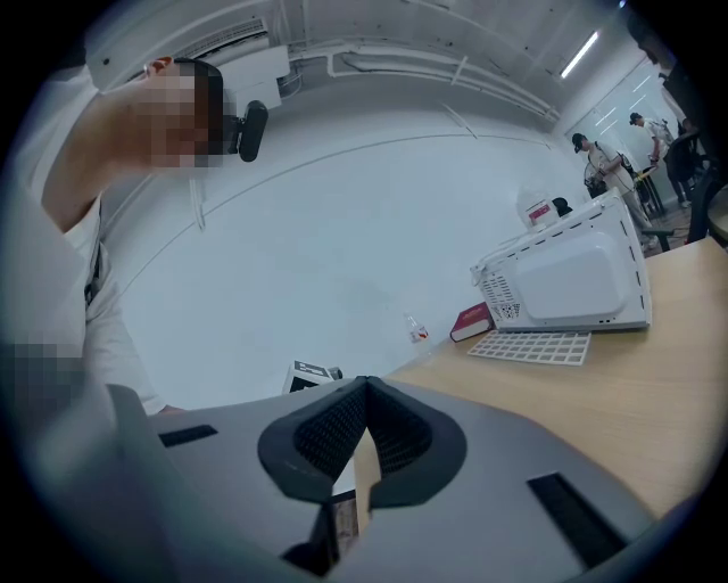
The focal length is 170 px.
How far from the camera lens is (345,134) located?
1.107m

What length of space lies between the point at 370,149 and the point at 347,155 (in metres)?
0.190

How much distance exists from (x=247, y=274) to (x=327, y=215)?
580mm

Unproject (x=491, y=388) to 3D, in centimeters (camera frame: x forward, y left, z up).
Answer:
(31.2, -29.0, -22.8)

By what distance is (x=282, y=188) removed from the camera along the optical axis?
3.187ft

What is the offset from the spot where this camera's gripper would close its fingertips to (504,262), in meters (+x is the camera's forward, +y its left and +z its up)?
(0.283, -0.381, 0.129)

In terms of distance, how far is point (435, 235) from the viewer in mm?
1012

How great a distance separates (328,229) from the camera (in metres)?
0.950

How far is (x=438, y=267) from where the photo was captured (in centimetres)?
97.7

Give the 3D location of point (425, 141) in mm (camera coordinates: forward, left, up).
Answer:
(1176, -519, 1300)

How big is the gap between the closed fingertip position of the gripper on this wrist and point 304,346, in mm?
831

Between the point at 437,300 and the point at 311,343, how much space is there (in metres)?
0.734

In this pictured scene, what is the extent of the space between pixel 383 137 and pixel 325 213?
90.9 centimetres

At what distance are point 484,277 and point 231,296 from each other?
3.952ft

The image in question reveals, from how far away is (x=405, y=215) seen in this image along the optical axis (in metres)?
1.014

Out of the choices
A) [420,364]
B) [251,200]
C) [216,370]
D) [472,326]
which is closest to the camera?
[472,326]

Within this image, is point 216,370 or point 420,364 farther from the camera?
point 216,370

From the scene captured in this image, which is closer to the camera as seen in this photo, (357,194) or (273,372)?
(273,372)

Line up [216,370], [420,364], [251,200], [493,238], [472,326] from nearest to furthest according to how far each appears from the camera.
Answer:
1. [472,326]
2. [420,364]
3. [216,370]
4. [251,200]
5. [493,238]

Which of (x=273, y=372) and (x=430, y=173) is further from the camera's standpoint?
(x=430, y=173)

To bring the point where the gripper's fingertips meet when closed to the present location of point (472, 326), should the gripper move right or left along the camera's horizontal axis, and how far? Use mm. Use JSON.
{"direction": "right", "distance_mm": 432}

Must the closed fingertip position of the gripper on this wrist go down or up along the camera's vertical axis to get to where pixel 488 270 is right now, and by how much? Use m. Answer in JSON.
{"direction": "up", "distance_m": 0.113}

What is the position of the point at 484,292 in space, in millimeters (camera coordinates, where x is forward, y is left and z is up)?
(507, -392, -6)

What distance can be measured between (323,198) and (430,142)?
1.119m

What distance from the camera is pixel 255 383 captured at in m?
0.779

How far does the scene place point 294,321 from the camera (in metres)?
0.851

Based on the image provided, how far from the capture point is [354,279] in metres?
0.916
